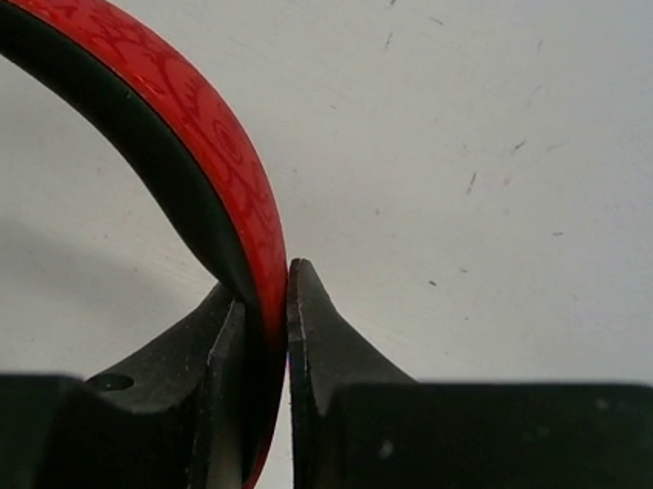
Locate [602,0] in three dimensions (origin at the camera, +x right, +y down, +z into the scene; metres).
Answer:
(0.200, -0.176, 0.431)

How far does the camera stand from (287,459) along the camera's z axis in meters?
0.316

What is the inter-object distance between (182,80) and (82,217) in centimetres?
22.2

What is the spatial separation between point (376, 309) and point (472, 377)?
67 mm

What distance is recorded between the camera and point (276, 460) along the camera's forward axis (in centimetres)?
31.5

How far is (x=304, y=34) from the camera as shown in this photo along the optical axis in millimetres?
366

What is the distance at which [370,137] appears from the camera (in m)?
0.363

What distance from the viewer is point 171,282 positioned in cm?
31.8

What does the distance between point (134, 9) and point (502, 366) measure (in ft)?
0.979

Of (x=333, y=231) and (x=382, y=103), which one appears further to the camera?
(x=382, y=103)

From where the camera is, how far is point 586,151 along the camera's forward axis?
1.313ft

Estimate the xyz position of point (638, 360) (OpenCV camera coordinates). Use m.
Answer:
(0.190, 0.070, 0.379)

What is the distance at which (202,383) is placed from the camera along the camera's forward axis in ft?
0.260

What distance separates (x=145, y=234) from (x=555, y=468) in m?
0.306

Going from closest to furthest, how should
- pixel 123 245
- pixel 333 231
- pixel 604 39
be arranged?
1. pixel 123 245
2. pixel 333 231
3. pixel 604 39

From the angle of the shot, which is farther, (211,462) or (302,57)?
(302,57)

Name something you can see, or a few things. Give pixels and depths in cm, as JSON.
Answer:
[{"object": "patterned red headband", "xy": [131, 60], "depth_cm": 10.7}]

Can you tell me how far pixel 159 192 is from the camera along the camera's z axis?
0.112 m
